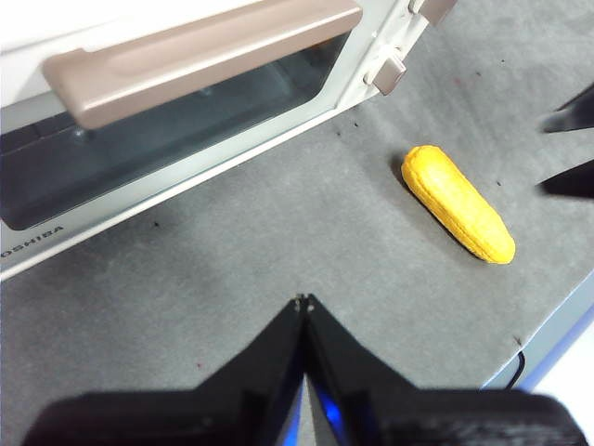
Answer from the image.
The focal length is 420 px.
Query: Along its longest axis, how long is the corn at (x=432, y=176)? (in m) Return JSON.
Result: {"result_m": 0.137}
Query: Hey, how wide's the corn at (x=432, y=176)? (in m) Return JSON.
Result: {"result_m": 0.043}
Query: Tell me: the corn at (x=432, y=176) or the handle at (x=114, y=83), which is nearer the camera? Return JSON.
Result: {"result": "handle"}
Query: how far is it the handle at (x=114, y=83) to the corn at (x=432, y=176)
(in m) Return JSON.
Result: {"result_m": 0.299}
